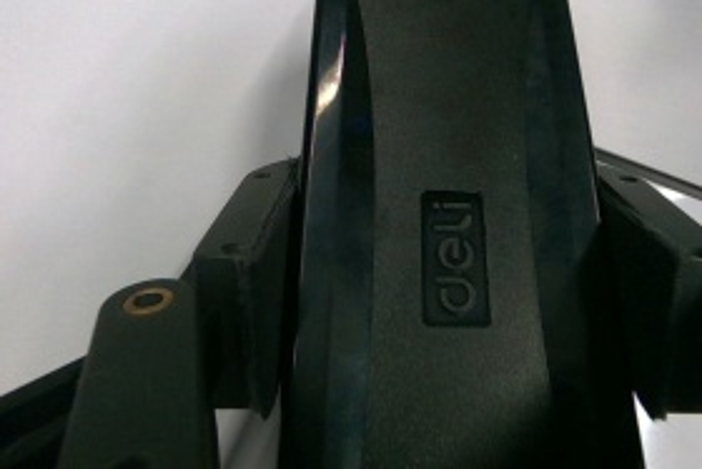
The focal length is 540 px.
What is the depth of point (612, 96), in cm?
14.0
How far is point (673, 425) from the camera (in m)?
0.092
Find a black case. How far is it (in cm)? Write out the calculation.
Position in the image: (450, 231)
Edges: (304, 209), (597, 209)
Span in pixels = 597 - 304 = 293 px
Actual span: about 4.3 cm
Depth = focal length * actual span / span in pixels = 540 * 4.3 / 293 = 7.9 cm
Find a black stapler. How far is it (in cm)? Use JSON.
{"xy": [442, 181], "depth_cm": 8.1}
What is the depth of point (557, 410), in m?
0.069
